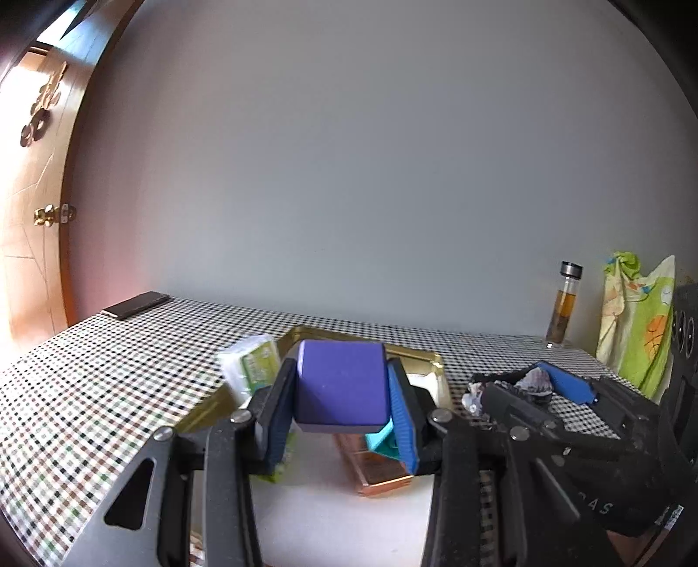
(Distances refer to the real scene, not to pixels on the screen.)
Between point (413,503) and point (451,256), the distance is 47.8cm.
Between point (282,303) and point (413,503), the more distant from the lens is point (282,303).
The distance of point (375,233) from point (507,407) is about 44.3cm.
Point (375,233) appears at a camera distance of 51.7cm.
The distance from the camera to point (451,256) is 52.4cm.
